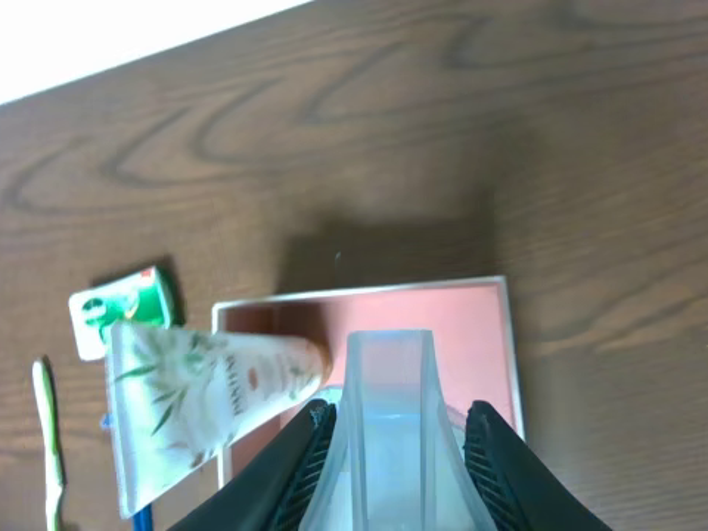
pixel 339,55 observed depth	42.2 centimeters
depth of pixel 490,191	37.6 centimeters
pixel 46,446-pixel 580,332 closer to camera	Pixel 580,332
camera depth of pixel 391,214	39.6 centimeters
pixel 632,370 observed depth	33.6 centimeters
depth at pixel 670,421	32.6 centimeters
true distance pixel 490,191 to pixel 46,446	45.0 centimeters
